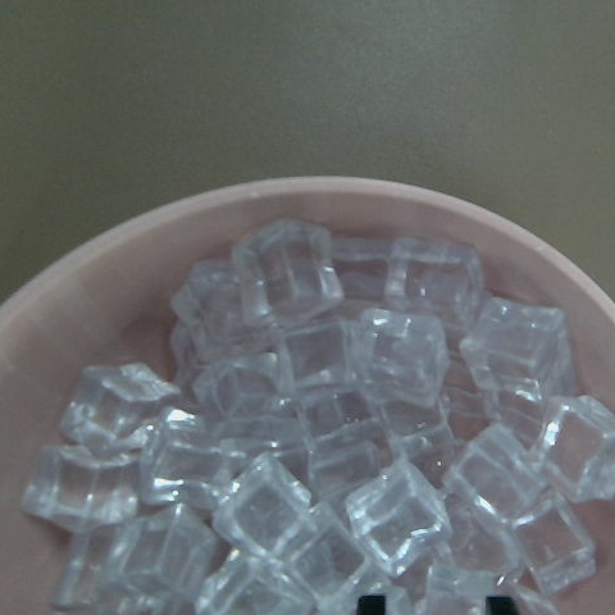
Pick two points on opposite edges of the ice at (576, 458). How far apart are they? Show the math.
Physical size ≈ 3.1 cm
Endpoints: (561, 491), (603, 405)
Apparent size = √((603 - 561)² + (491 - 405)²) = 96 px
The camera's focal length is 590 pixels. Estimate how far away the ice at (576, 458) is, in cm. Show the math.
Distance from the camera = focal length · physical size / apparent size = 590 · 3.1 / 96 = 19.1 cm
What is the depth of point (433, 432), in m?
0.192
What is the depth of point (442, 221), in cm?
16.4
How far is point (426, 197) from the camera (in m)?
0.157
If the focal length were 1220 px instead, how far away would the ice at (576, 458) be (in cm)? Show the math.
Distance from the camera = focal length · physical size / apparent size = 1220 · 3.1 / 96 = 39.4 cm
